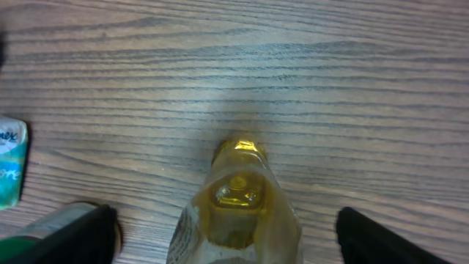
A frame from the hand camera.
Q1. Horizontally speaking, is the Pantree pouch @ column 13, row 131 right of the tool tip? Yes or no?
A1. no

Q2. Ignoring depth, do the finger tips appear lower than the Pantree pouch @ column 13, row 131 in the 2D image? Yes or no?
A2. yes

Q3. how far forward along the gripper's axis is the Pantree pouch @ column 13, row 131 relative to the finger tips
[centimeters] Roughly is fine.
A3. about 10 centimeters

